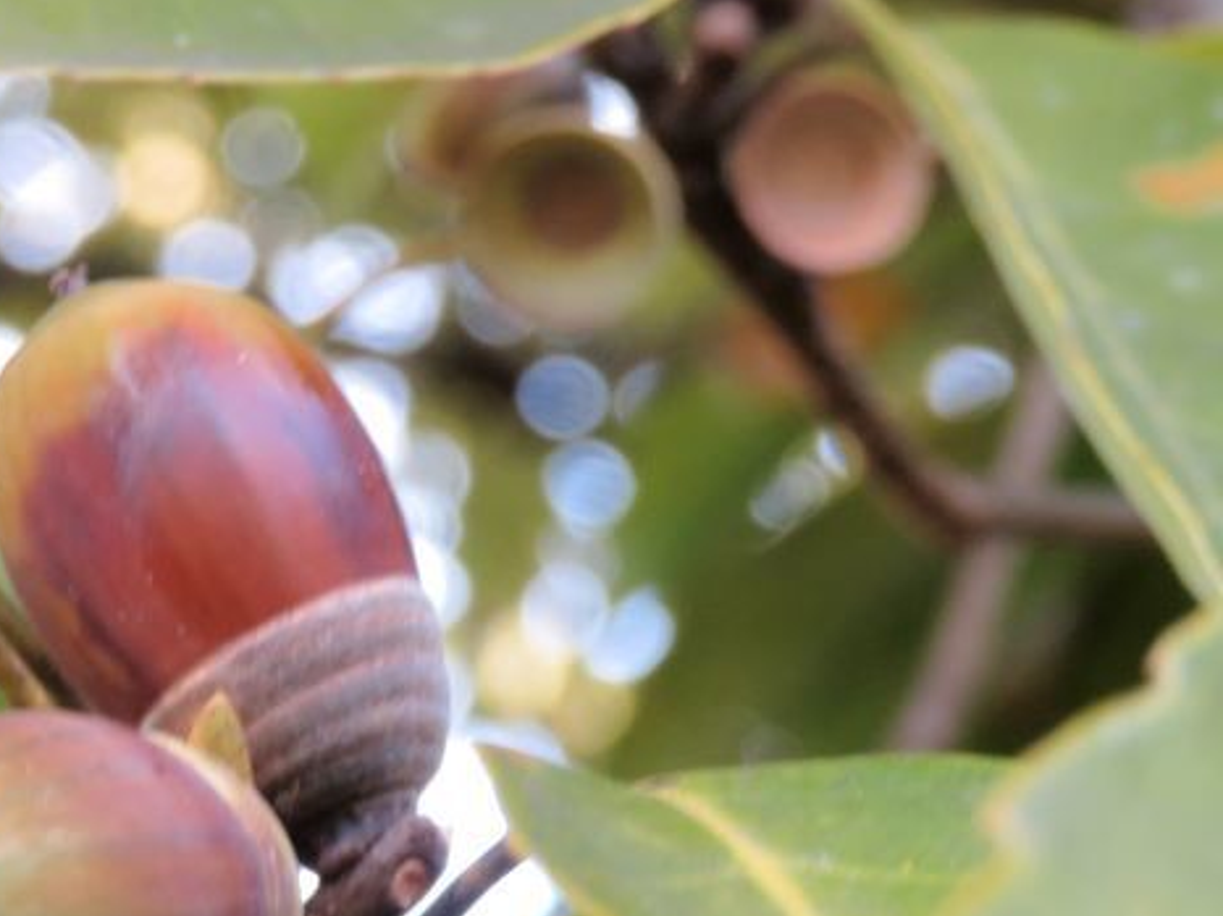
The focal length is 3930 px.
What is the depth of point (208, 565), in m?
0.127
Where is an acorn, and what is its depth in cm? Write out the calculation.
Location: (221, 549)
Endpoints: (53, 308), (405, 812)
Size in the image = sqrt((405 - 53)**2 + (812 - 308)**2) = 615 px
True size ~ 2.0 cm
Depth = focal length * true size / size in the image = 3930 * 2.0 / 615 = 12.8 cm
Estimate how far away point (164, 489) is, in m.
0.127
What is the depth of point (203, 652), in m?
0.127
